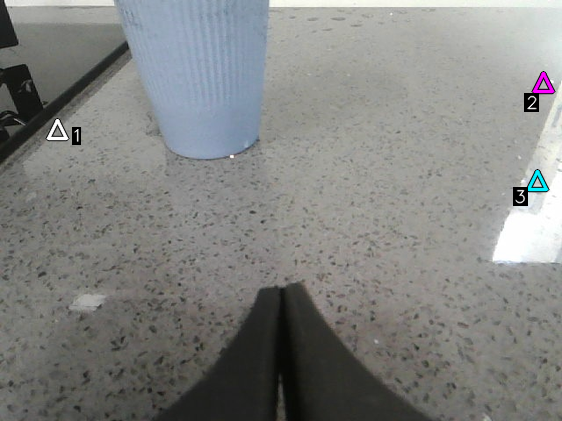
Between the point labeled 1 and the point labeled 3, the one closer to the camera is the point labeled 3.
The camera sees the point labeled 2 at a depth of 32.7 centimeters.
